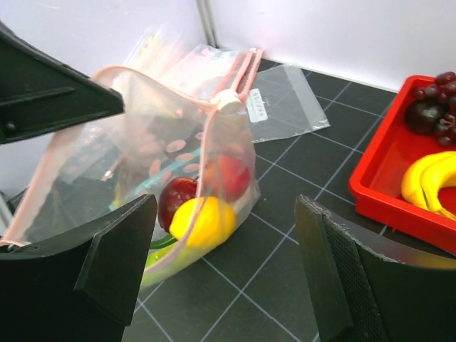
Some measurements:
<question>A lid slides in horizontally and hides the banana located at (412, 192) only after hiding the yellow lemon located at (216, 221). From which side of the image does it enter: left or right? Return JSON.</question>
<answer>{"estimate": "left"}</answer>
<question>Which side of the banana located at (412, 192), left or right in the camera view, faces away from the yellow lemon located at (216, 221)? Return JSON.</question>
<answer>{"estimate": "right"}</answer>
